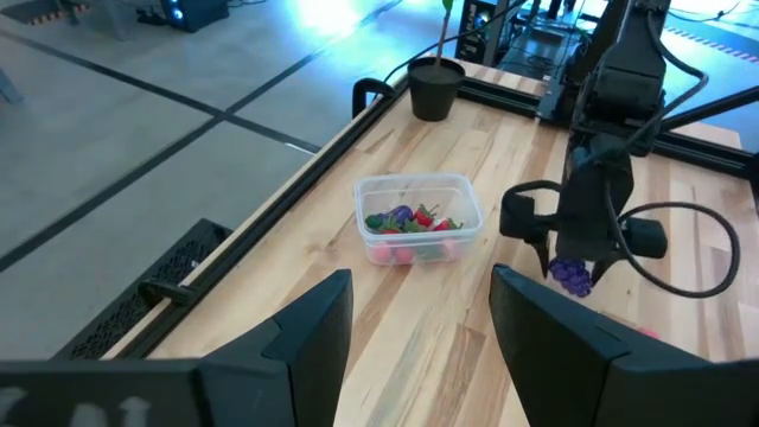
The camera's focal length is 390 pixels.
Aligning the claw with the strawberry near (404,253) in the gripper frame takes 1.9 cm right and 17.8 cm down.
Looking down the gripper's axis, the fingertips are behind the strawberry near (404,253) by 39.7 cm.
